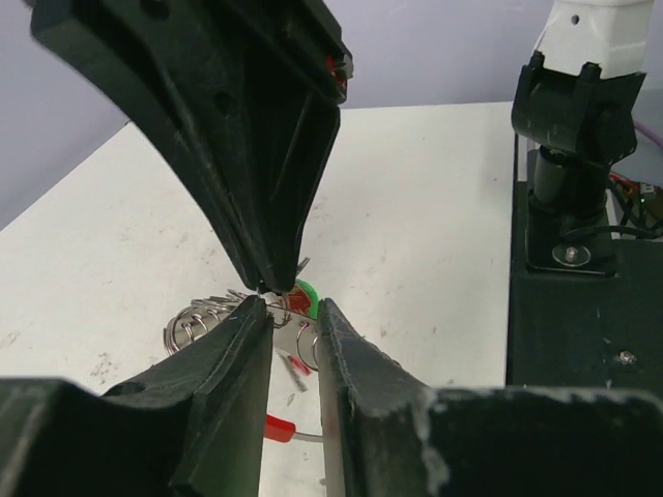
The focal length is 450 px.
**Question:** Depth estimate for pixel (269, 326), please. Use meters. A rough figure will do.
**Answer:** Its depth is about 0.15 m.

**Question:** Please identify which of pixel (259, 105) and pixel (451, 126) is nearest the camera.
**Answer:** That would be pixel (259, 105).

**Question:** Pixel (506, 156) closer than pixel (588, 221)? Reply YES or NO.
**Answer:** NO

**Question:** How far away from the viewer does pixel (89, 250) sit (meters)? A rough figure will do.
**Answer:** It's about 0.56 m away.

